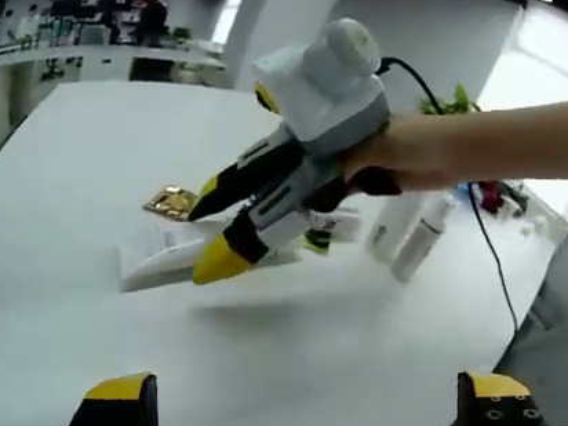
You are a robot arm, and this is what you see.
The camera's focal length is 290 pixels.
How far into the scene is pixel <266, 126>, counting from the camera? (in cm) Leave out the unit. 74.5
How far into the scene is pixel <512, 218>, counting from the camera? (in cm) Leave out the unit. 108.8
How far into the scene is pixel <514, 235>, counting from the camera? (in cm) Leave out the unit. 85.0
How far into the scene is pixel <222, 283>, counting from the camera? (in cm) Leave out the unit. 25.2
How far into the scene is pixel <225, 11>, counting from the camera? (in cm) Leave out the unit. 446.5
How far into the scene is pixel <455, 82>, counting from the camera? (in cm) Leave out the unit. 207.8
